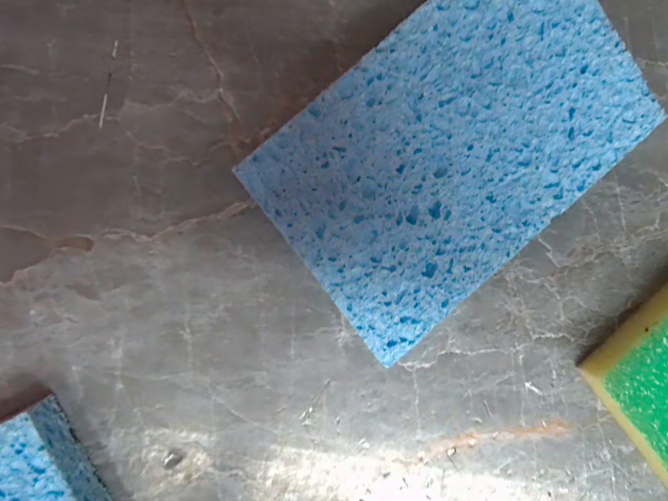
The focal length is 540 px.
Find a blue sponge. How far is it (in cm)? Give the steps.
Position in the image: (495, 106)
Endpoints: (310, 268), (603, 13)
Size in the image = sqrt((603 - 310)^2 + (268 - 13)^2) = 388 px
Physical size ≈ 11.8 cm
Depth = focal length * physical size / size in the image = 540 * 11.8 / 388 = 16.4 cm
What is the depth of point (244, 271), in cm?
17.8
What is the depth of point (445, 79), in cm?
16.7
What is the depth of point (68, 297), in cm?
17.2
